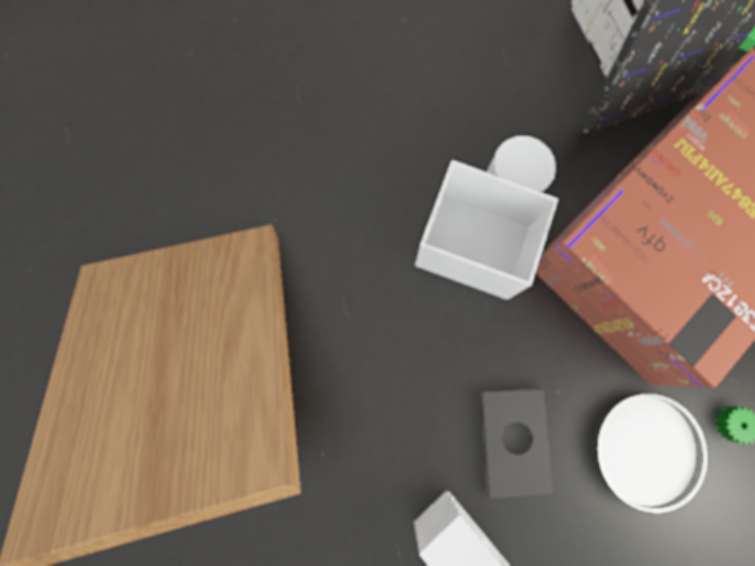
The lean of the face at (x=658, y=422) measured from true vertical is 90°.
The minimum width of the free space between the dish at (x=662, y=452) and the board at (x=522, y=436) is 41 mm.
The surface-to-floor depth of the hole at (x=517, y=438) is 10 mm.
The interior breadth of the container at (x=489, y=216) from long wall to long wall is 71 mm.
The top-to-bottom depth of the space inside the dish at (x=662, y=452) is 11 mm.
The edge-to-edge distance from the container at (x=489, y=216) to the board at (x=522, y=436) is 80 mm.
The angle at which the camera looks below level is 79°.
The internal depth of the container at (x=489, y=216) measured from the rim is 69 mm.
